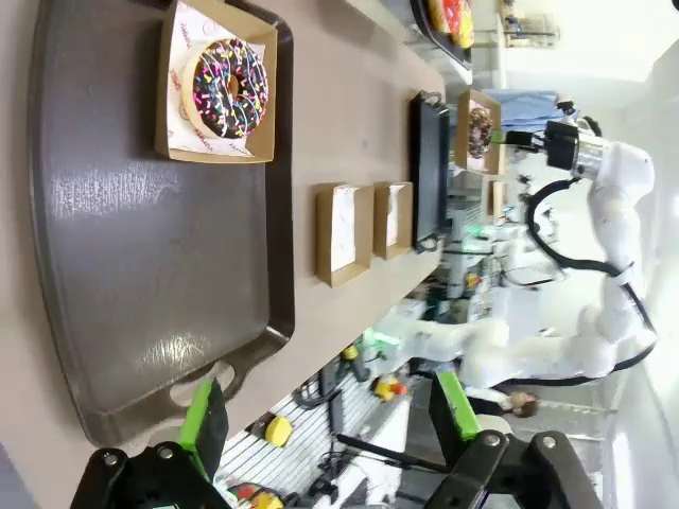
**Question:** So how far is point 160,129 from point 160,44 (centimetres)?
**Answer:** I get 8.2 centimetres.

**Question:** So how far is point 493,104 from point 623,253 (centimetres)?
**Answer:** I get 37.4 centimetres.

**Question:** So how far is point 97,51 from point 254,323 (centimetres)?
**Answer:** I get 33.1 centimetres.

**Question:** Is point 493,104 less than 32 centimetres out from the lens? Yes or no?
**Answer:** No.

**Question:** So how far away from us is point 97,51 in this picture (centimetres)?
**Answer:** 22.0 centimetres or so.

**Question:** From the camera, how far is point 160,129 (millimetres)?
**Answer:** About 268 millimetres.

